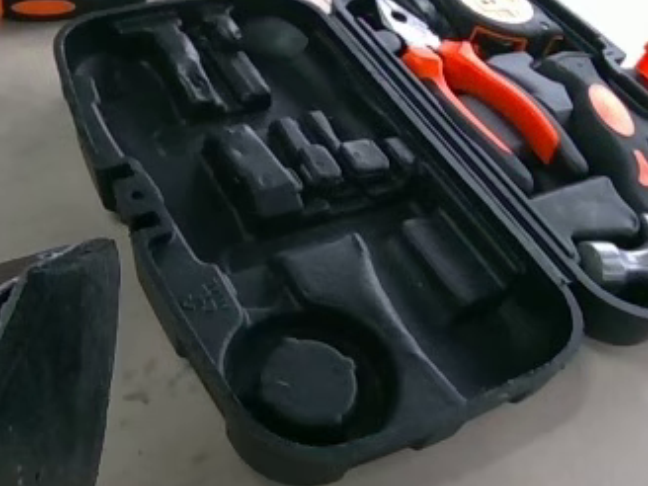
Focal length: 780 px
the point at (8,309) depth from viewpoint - 7.1 centimeters
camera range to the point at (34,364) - 7.5 centimeters
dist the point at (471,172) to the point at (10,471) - 29.1 centimeters
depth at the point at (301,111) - 37.0 centimeters
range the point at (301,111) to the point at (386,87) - 4.2 centimeters
